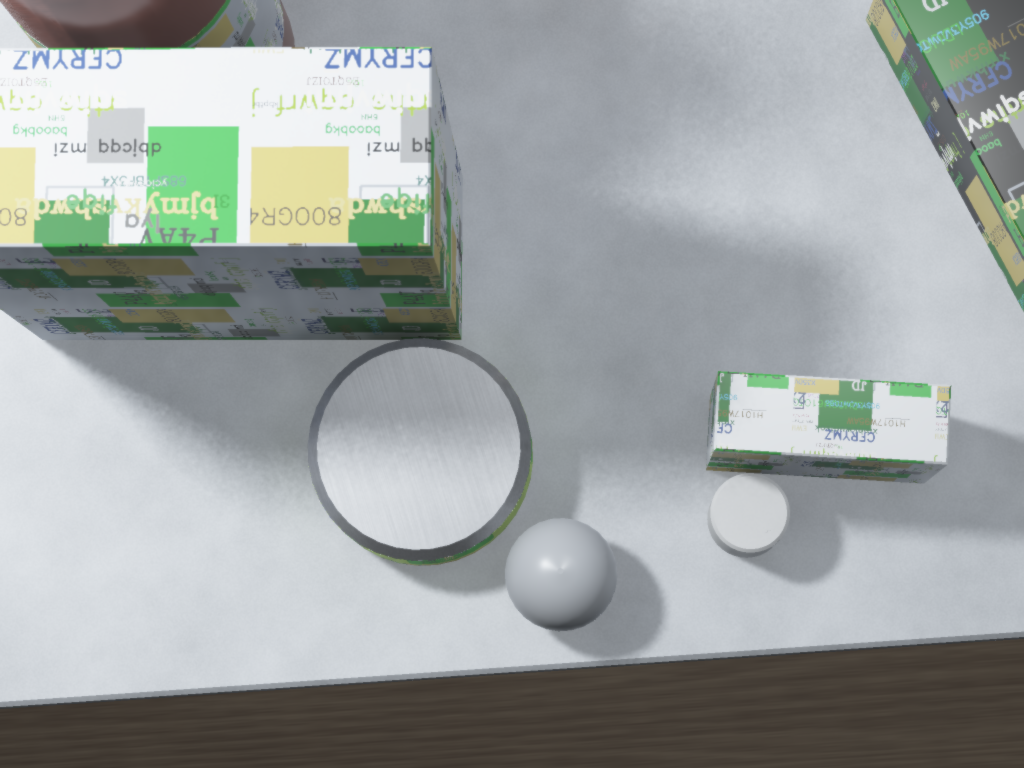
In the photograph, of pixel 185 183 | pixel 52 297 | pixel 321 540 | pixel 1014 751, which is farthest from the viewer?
pixel 1014 751

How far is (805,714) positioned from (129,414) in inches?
36.11

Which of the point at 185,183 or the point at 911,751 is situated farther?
the point at 911,751

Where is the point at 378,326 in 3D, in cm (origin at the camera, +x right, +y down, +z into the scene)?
(-5.1, -2.2, 100.0)

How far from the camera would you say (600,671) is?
6.095 feet

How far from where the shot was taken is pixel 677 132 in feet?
3.42

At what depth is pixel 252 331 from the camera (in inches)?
39.92

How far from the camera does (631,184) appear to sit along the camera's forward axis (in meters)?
1.04

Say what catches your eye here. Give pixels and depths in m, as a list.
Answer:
- box [229,194]: 0.841 m
- can [420,451]: 0.992 m

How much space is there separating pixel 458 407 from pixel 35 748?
95.8cm

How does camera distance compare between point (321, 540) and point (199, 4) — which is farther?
point (321, 540)

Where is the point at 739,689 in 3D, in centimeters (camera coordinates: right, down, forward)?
(16.0, 21.5, 185.3)

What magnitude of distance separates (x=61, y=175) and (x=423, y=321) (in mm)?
187

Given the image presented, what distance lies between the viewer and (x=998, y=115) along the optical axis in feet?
3.21

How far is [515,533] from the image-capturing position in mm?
1022

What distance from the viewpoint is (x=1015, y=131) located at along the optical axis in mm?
977

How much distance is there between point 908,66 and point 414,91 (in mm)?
252

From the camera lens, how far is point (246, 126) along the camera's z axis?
33.21 inches
